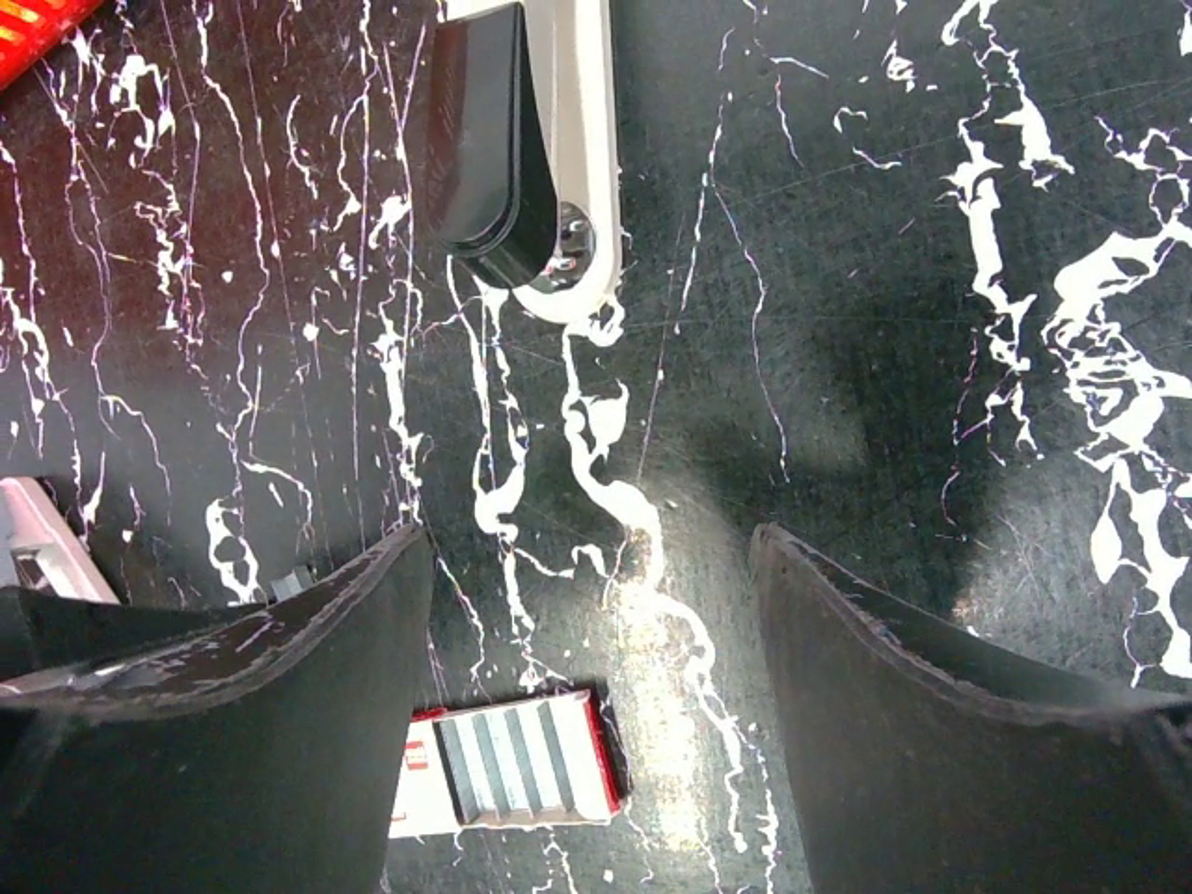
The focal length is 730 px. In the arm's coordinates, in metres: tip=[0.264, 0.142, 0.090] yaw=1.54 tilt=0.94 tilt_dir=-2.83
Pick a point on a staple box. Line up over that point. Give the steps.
Staple box: at (503, 766)
Where the gripper would land: (705, 518)
Error right in the image ≈ -0.069 m
Error up in the image ≈ -0.087 m
Image right, in the arm's axes = (cos(yaw), sin(yaw)) = (cos(1.54), sin(1.54)) = (0.031, 1.000)
Image up, in the arm's axes = (-sin(yaw), cos(yaw)) = (-1.000, 0.031)
Move = error right × image right + error up × image up = -0.069 × (0.031, 1.000) + (-0.087) × (-1.000, 0.031) = (0.085, -0.072) m
Target = tip + move = (0.264, 0.142) + (0.085, -0.072) = (0.349, 0.070) m
Distance to move = √(0.085² + (-0.072)²) = 0.111 m
Already lined up (within 0.02 m)? 0.111 ≥ 0.02, so no
